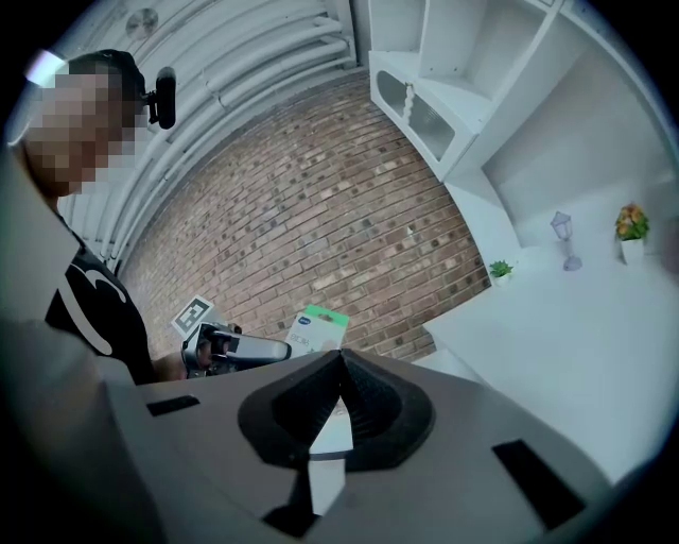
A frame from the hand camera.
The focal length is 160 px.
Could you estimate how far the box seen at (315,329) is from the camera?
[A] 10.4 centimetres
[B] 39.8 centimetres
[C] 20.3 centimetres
[C]
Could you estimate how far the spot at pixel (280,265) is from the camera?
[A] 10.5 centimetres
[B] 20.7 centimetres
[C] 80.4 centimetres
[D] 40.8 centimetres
[C]
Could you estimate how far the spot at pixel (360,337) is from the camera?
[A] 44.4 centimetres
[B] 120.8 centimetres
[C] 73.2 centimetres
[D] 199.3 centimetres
[C]
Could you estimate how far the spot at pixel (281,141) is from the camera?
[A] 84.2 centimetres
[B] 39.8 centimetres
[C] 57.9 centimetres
[A]
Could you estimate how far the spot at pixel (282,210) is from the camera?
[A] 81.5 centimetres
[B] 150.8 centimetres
[A]
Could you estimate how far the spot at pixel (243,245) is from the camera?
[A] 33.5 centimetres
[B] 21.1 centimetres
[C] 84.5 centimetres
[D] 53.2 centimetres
[C]
